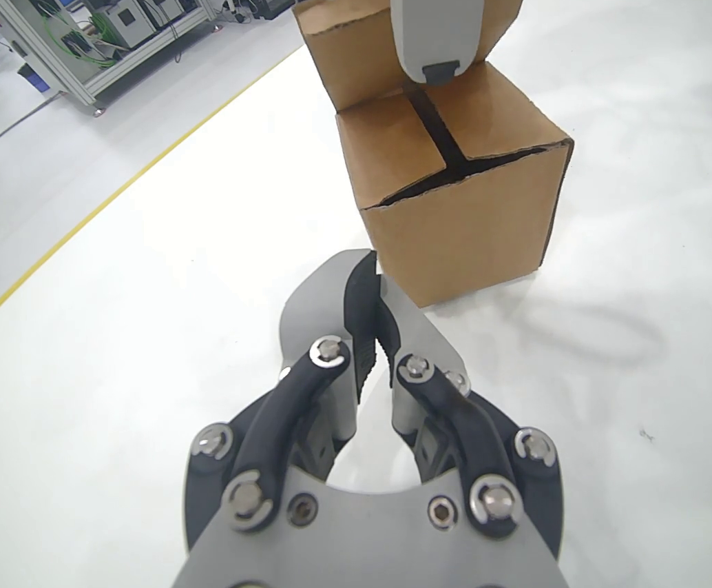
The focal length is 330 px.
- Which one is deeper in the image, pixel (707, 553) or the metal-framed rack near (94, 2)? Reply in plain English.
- The metal-framed rack near (94, 2), it's more distant.
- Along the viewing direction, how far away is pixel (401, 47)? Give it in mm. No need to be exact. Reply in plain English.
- I'd estimate 82 millimetres.
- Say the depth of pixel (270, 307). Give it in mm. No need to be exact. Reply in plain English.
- Maybe 223 millimetres.
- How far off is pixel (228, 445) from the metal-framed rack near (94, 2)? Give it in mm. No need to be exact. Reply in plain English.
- My estimate is 3685 millimetres.
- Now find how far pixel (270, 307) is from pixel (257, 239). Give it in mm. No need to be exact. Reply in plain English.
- That's roughly 66 millimetres.
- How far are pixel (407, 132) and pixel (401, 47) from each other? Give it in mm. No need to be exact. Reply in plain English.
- Looks like 45 millimetres.
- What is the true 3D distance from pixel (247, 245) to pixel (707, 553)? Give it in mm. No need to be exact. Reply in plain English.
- Approximately 299 millimetres.
